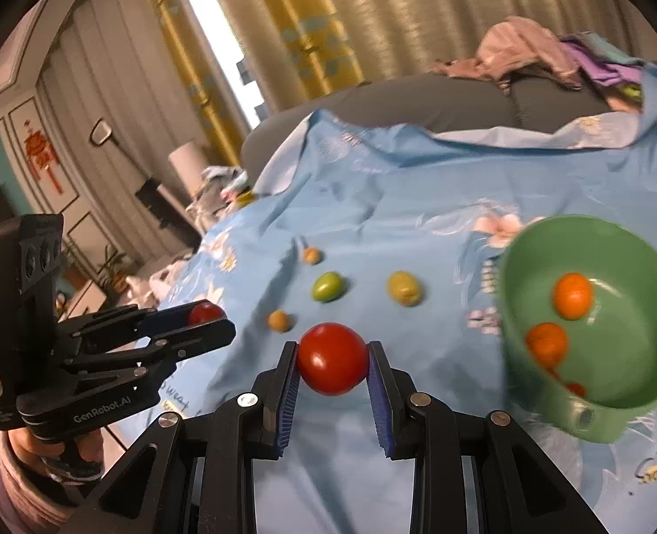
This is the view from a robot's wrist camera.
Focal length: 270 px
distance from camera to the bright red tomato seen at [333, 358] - 10.1 cm.
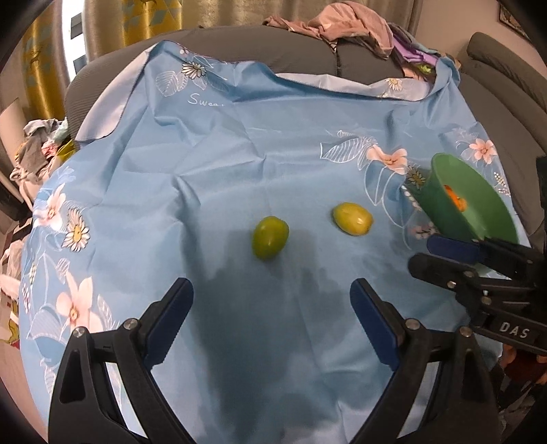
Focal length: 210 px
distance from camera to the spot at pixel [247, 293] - 18.2 cm.
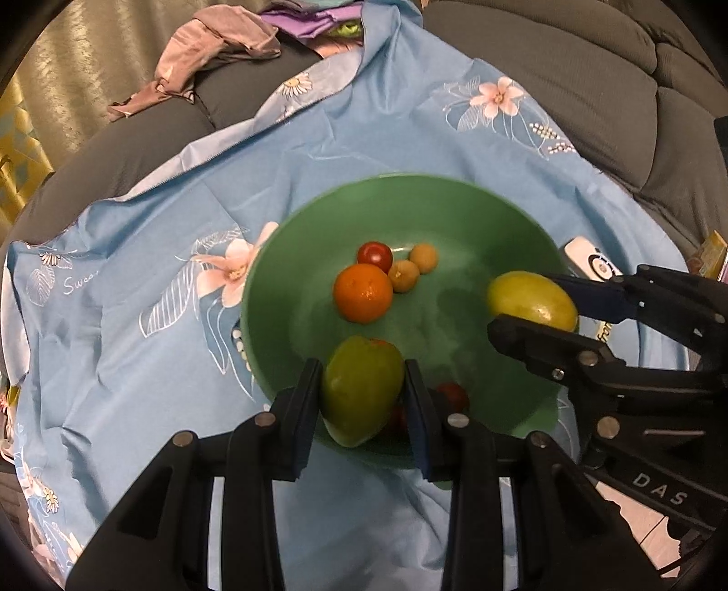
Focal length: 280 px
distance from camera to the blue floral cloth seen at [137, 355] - 20.6 cm.
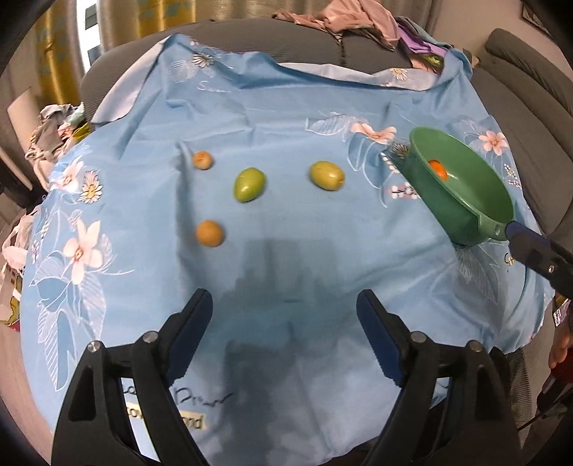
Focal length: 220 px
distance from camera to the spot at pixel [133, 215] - 21.9 cm.
